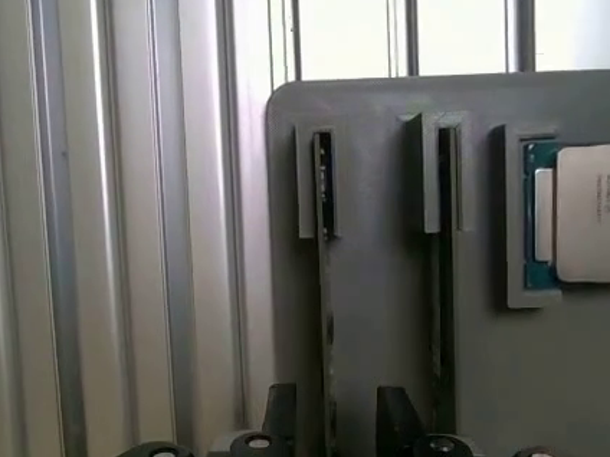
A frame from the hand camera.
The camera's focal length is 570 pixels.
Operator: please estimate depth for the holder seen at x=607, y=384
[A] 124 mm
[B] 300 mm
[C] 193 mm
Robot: C
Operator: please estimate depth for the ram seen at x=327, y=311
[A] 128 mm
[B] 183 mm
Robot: B
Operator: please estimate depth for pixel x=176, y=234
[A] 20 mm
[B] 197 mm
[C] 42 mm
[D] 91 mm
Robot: B
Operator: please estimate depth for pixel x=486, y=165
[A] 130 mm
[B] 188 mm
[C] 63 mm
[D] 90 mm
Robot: B
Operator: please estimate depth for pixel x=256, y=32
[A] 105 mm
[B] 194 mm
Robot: B
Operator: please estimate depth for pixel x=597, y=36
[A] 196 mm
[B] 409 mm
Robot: A
